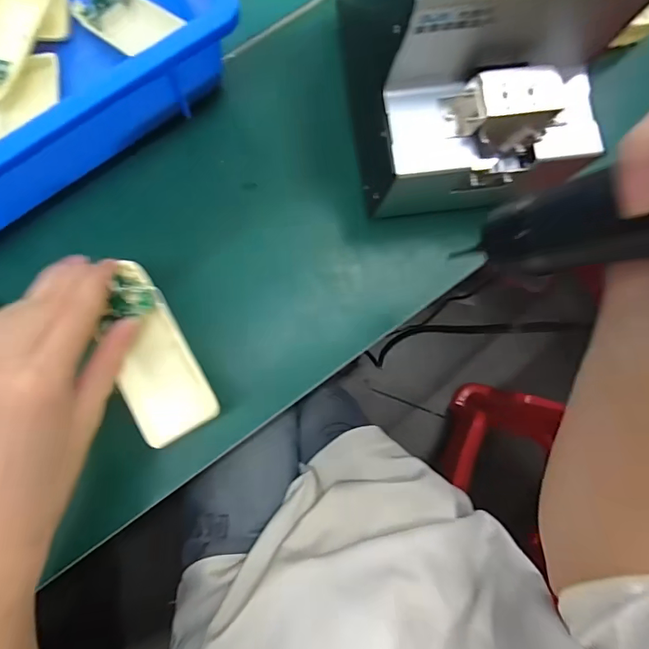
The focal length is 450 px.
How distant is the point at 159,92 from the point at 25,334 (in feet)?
0.616

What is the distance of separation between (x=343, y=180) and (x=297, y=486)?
29.1 cm

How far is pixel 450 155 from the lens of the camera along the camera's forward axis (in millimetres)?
265

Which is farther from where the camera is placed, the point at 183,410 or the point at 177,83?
the point at 177,83

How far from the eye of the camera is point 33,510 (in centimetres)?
19.8

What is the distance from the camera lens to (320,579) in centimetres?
39.3

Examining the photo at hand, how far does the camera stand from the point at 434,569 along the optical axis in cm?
41.4

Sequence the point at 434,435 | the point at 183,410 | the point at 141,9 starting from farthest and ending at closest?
the point at 434,435 → the point at 141,9 → the point at 183,410

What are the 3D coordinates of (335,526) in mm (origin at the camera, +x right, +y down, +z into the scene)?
(6, 181, 422)

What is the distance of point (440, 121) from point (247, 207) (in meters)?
0.146

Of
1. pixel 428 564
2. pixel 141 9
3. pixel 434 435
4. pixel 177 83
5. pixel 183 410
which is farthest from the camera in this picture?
pixel 434 435

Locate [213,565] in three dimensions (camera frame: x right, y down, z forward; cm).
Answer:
(-10.8, 22.5, 42.7)

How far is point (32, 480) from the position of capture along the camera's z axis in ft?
0.638

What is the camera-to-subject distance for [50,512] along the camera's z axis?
8.09 inches

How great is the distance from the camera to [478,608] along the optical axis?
385mm

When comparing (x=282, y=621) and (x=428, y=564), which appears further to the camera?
(x=428, y=564)

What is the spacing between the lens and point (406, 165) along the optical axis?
260mm

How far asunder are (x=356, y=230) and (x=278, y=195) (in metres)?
0.064

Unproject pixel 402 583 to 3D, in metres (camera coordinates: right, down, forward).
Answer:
(0.060, 0.214, 0.399)

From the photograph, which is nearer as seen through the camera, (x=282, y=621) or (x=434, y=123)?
(x=434, y=123)

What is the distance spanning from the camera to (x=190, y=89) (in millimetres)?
300

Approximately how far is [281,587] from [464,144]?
0.362 m

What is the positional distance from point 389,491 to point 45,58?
0.471 meters
